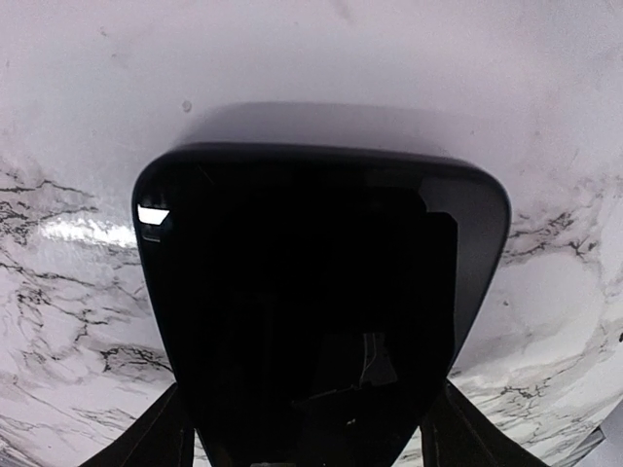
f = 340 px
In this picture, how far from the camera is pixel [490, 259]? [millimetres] It's about 63 mm away.
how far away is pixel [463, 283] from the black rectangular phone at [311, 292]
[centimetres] 3.2 cm or so.
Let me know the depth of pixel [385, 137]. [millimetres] I'd say 63 mm.
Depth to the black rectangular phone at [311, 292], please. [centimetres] Roughly 6.5 cm.
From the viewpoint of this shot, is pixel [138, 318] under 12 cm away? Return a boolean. True
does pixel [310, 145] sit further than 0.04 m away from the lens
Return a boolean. True
